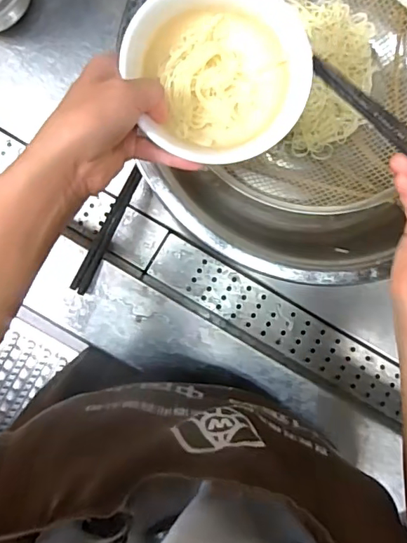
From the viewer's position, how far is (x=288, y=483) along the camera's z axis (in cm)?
27.0

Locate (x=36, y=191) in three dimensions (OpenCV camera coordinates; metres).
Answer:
(-0.095, -0.047, 0.279)

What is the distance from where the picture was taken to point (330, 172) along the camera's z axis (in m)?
0.519

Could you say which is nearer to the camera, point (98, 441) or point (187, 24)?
point (98, 441)

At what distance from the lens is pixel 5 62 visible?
0.552 metres

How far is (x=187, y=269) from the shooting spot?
1.889 feet

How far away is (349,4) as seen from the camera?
0.515 meters

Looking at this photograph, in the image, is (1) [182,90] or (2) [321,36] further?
(2) [321,36]

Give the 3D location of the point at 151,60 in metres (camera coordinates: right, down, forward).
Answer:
(-0.039, -0.156, 0.342)

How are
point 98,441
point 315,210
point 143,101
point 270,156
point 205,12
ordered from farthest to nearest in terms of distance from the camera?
point 270,156 → point 315,210 → point 205,12 → point 143,101 → point 98,441

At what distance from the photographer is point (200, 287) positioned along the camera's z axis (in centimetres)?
57.8

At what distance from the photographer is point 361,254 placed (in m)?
0.472

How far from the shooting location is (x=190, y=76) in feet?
1.155

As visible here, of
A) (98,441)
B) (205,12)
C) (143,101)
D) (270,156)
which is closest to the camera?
(98,441)

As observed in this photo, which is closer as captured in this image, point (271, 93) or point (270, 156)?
point (271, 93)

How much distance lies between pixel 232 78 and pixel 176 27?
0.189 feet

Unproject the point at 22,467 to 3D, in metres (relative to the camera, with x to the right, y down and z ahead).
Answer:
(-0.083, 0.088, 0.252)

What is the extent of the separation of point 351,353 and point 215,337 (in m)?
0.170

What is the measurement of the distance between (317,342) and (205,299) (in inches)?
5.49

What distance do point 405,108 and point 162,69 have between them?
297mm

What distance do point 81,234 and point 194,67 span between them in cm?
28.2

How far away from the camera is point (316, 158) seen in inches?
20.75

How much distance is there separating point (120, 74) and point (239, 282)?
31.8 centimetres
